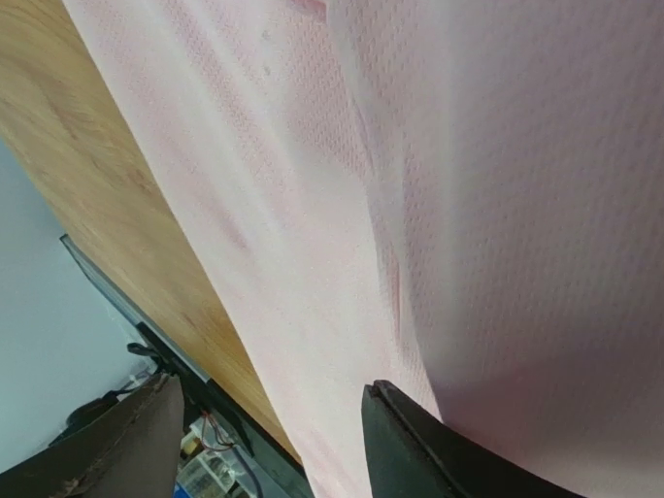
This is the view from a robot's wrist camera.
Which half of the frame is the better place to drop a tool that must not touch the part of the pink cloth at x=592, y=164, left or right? Left.
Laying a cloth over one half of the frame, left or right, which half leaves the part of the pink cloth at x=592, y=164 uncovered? Left.
